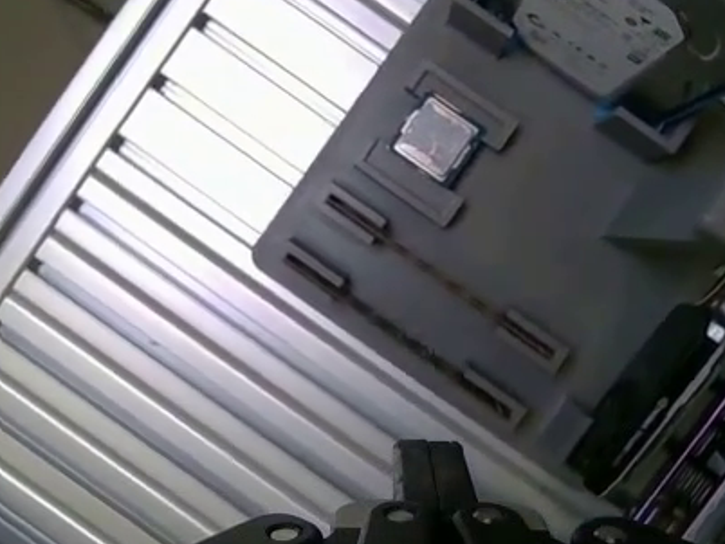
* **point (695, 449) depth:** 35.8 cm
* **point (235, 366) vs the dark strip at (664, 371) closest:** The dark strip at (664, 371)
* **camera depth of point (500, 298):** 36.6 cm
* **viewer distance to point (150, 173):** 38.0 cm
* **est. distance point (500, 298) to the dark strip at (664, 371):** 9.2 cm
* **point (235, 366) to point (550, 233) straight line:** 17.9 cm
* **point (278, 199) distance to camera:** 37.5 cm
